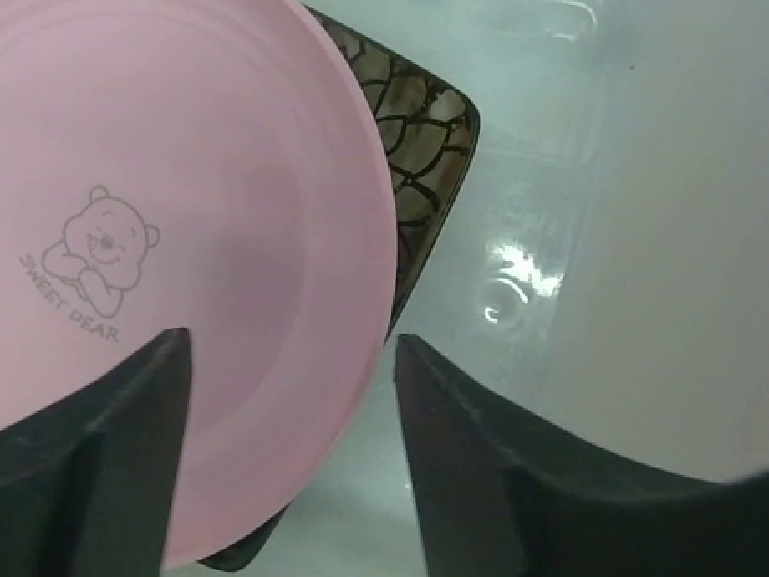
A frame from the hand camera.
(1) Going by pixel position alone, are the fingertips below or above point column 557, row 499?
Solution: The fingertips appear above point column 557, row 499 in the picture.
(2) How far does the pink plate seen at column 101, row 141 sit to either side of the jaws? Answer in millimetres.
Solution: Looks like 63 mm to the left.
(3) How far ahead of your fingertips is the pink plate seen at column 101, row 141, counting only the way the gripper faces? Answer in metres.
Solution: 0.085 m.
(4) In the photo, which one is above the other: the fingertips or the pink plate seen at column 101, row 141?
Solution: In the photo, the pink plate seen at column 101, row 141 is above the fingertips.
